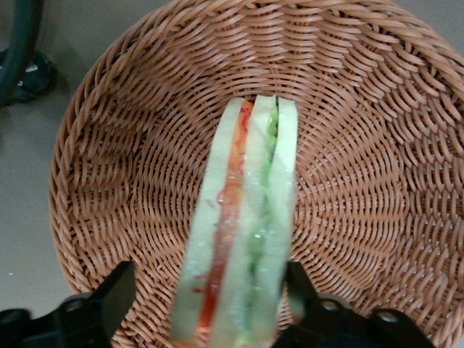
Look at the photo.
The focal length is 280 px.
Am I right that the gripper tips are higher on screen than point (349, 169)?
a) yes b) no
b

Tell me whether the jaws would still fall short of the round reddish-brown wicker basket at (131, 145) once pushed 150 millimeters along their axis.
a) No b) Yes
a

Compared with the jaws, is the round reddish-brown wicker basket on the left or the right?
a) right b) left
b

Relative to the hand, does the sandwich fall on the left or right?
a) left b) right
b

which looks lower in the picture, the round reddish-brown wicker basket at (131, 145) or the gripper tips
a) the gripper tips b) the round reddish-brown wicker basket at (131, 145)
a

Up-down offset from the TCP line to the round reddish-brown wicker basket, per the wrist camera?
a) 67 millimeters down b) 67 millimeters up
b

